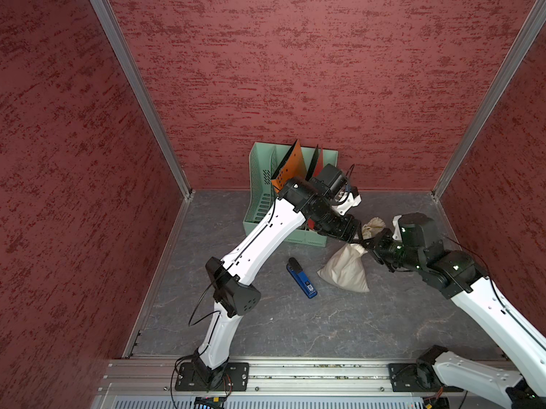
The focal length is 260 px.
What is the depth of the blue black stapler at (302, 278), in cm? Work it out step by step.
True size ≈ 15.3 cm
Opposite edges: (288, 262), (316, 295)
Size in pixels = √((316 - 288)² + (295 - 262)²) = 43 px
Distance from the camera = focal length · true size / size in pixels = 260 · 15.3 / 43 = 92.5 cm
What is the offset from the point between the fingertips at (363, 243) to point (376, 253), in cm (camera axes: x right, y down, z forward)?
0.8, 1.4, -10.1
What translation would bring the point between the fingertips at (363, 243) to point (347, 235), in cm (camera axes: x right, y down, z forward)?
-5.7, -2.6, -8.2
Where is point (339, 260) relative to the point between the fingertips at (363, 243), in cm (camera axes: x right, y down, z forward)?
-5.3, 6.1, 7.1
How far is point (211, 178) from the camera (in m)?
1.215
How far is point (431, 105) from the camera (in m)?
0.943
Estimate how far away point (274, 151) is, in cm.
102.0
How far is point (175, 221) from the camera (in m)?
1.177
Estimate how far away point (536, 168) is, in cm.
75.9
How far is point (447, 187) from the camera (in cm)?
120.8
